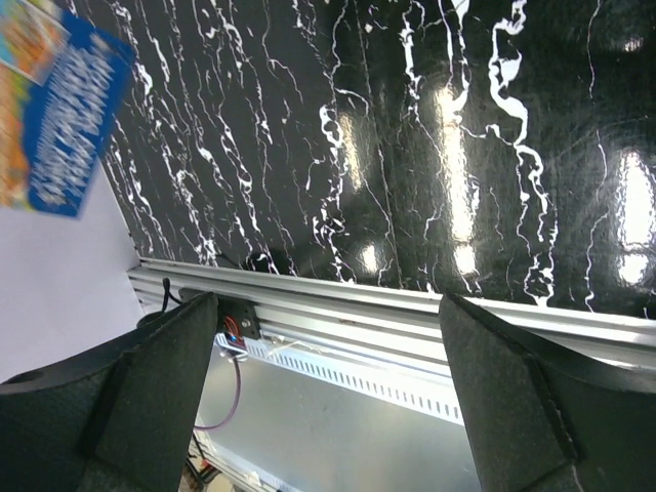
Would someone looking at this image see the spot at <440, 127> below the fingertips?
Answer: No.
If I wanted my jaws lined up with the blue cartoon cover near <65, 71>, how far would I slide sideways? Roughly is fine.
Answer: That's 16cm to the left.
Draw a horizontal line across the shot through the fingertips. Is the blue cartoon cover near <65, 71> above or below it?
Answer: In the shot, the blue cartoon cover near <65, 71> is above the fingertips.
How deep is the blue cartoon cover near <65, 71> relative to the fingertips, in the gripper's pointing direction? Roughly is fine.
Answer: 16cm forward.
